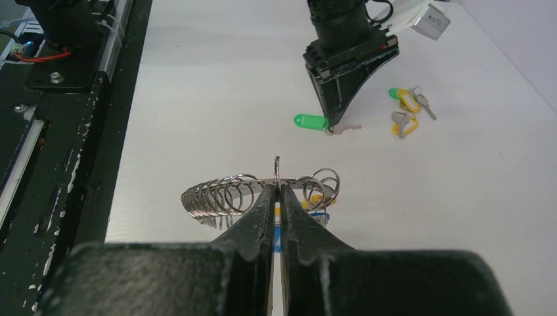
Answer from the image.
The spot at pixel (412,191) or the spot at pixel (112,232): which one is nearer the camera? The spot at pixel (112,232)
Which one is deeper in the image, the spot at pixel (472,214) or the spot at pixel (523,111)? The spot at pixel (523,111)
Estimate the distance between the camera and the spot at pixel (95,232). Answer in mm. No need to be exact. 276 mm
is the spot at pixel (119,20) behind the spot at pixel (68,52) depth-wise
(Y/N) Y
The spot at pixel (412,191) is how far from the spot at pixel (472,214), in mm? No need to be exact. 79 mm
